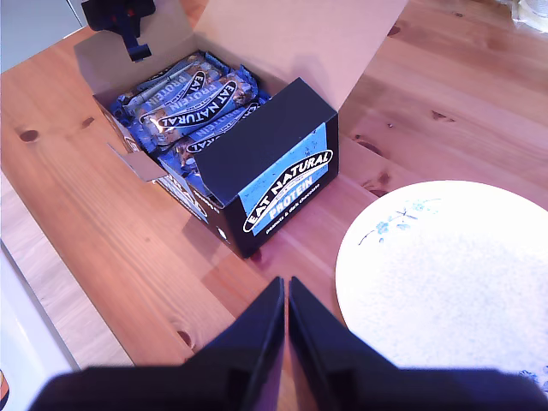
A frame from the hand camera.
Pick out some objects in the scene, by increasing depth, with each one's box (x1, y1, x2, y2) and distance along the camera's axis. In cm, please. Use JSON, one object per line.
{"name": "white plate", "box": [336, 181, 548, 390], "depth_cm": 33.3}
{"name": "black cardboard box", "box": [75, 0, 407, 258], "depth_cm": 37.7}
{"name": "blue protein bar", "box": [141, 66, 258, 146], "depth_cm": 39.6}
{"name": "blue protein bar", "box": [128, 122, 157, 153], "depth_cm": 40.1}

